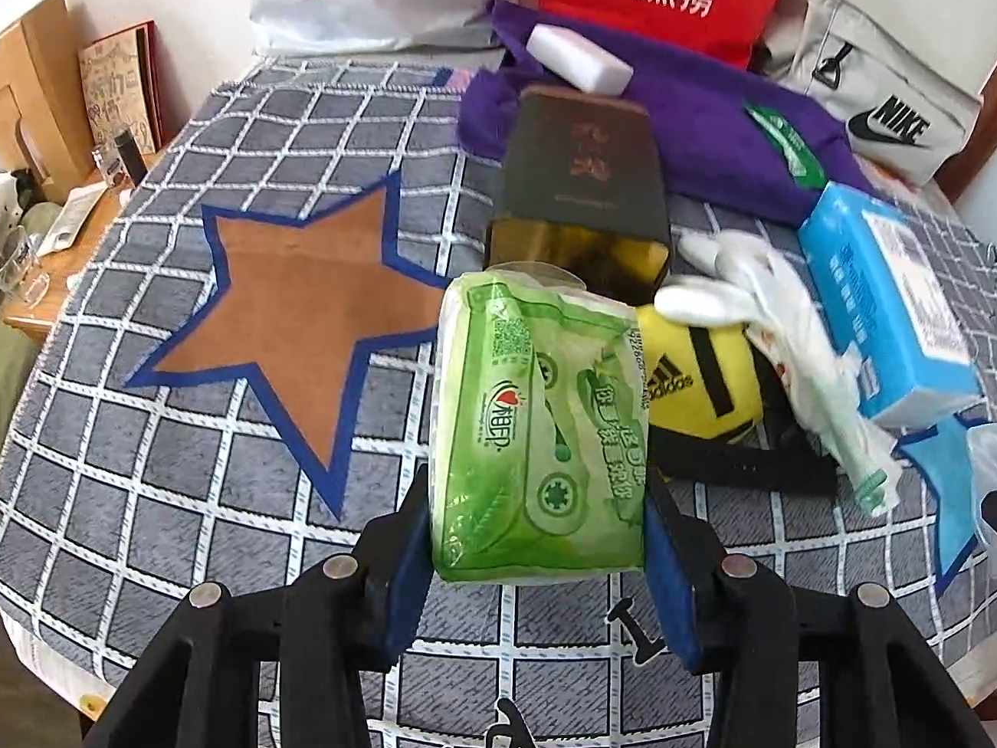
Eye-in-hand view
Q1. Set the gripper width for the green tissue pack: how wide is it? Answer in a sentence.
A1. It's about 2.0 inches across.

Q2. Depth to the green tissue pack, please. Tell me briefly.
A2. About 4.0 inches.

